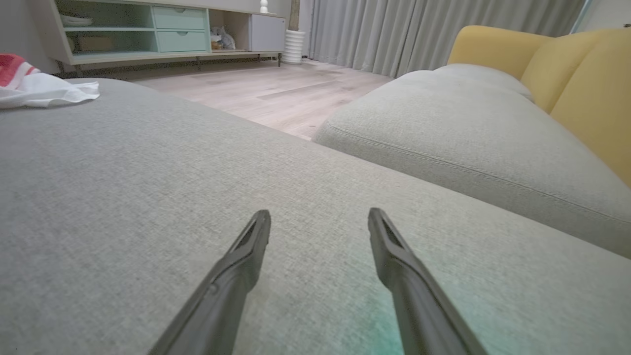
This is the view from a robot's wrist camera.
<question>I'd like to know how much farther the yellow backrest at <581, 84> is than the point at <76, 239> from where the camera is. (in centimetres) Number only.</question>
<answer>72.6</answer>
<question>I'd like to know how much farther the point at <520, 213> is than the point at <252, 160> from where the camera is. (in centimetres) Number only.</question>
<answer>14.1</answer>
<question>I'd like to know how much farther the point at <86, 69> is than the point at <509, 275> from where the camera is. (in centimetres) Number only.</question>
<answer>154.2</answer>
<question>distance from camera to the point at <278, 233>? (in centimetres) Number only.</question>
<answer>13.0</answer>
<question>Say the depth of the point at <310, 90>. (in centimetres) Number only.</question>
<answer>203.2</answer>
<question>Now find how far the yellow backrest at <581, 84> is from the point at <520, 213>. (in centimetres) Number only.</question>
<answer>95.5</answer>
